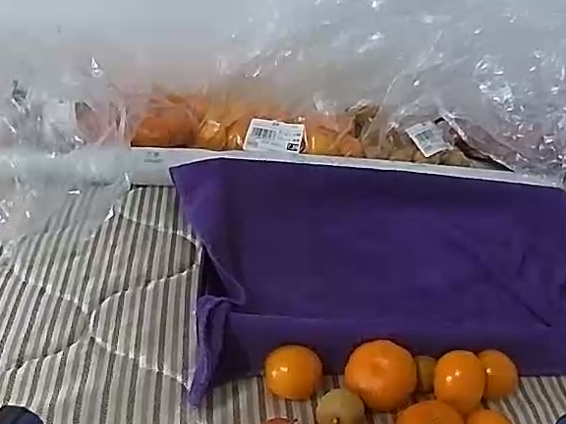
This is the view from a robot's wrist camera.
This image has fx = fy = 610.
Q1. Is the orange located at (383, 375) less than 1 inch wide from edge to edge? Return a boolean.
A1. False

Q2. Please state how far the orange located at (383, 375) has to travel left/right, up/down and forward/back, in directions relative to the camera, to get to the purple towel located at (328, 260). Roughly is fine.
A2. Left 1 inch; up 2 inches; forward 5 inches

